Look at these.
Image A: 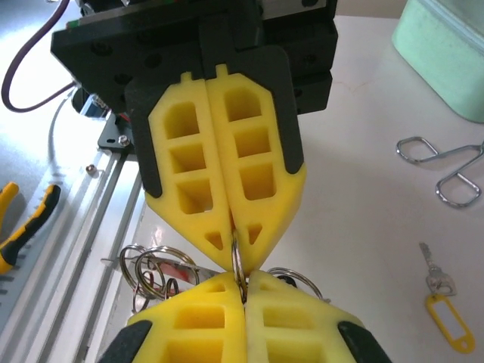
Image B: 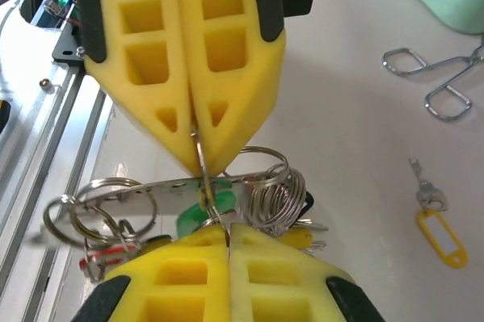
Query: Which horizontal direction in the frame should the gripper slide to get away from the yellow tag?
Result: left
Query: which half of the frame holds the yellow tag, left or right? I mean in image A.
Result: right
